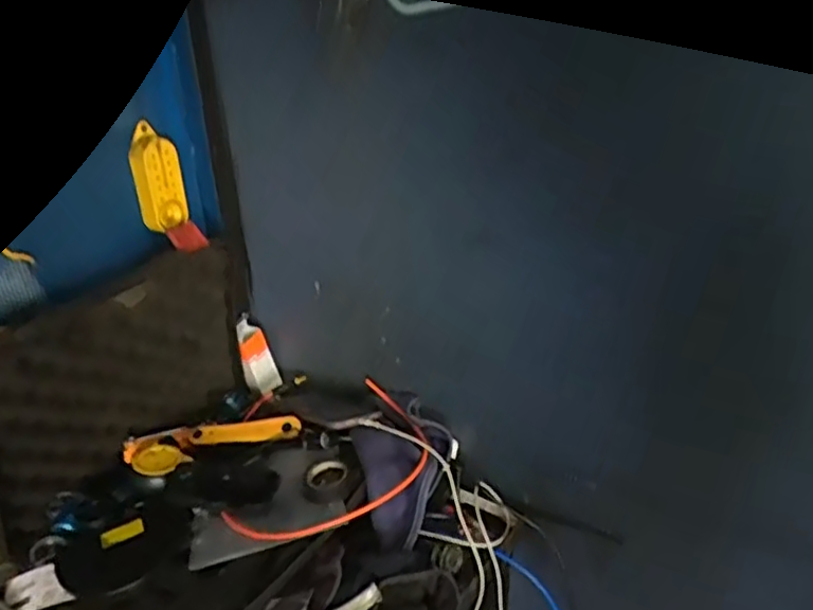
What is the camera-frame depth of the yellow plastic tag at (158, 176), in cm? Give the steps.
Edges: (140, 119), (167, 231)
Actual size across the view ≈ 13.0 cm
Apparent size = √((167 - 140)² + (231 - 119)²) = 115 px
Focal length ≈ 670 px
Depth = focal length × actual size / apparent size = 670 × 13.0 / 115 = 75.7 cm
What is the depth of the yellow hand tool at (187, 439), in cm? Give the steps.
Edges: (124, 463), (298, 420)
Actual size across the view ≈ 20.6 cm
Apparent size = √((298 - 124)² + (463 - 420)²) = 179 px
Depth = focal length × actual size / apparent size = 670 × 20.6 / 179 = 77.1 cm
